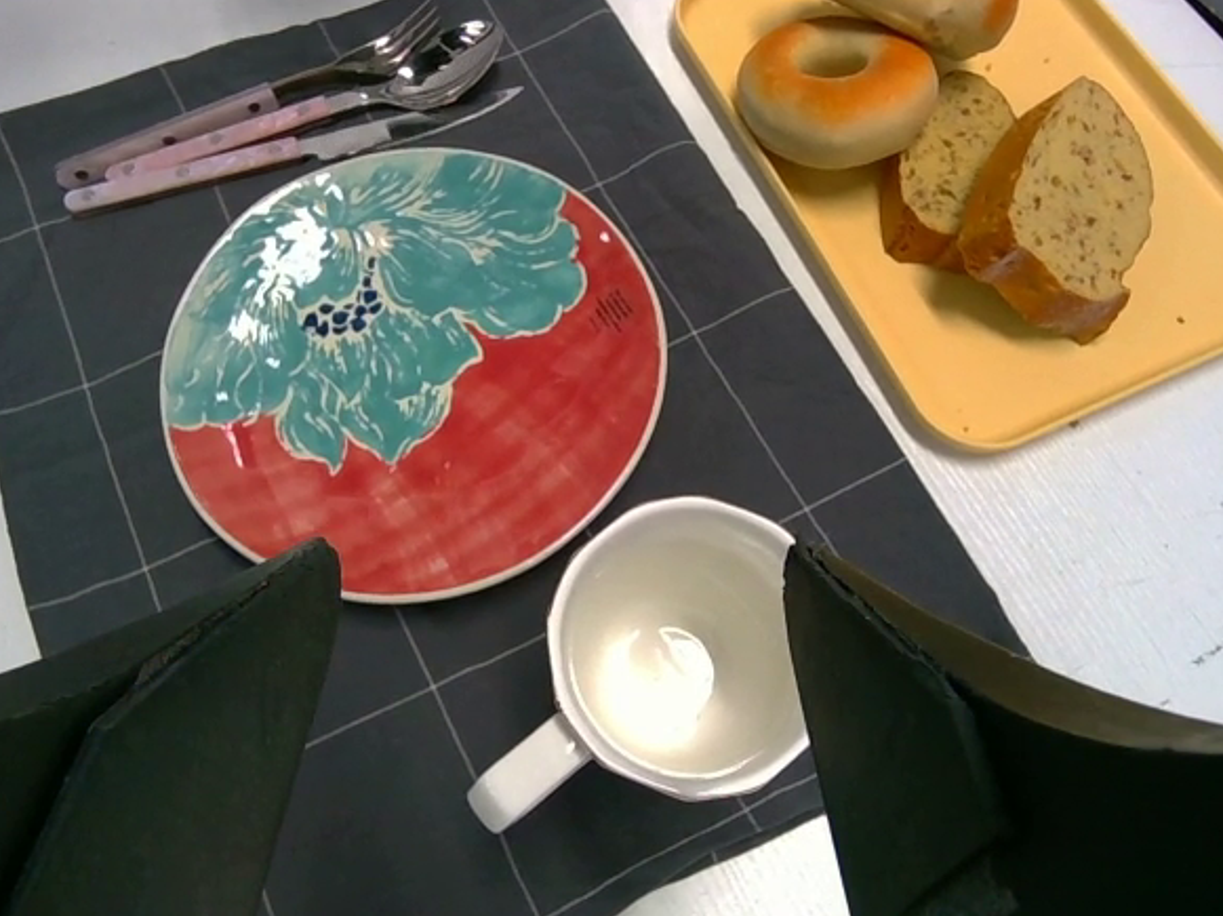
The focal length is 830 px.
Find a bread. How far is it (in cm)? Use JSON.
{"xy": [1055, 226], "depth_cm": 35.6}
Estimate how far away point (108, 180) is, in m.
0.409
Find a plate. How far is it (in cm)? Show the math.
Position in the image: (415, 356)
Endpoints: (191, 280), (635, 463)
Apparent span = sqrt((635 - 191)^2 + (463 - 280)^2) = 480 px
Real span ≈ 21.6 cm
Distance from the camera = focal length * real span / apparent span = 830 * 21.6 / 480 = 37.4 cm
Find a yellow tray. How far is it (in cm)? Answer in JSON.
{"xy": [981, 377], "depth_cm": 38.3}
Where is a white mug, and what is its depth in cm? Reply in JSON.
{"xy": [668, 630], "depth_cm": 32.4}
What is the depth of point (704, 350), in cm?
38.5
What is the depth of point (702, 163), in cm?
41.9
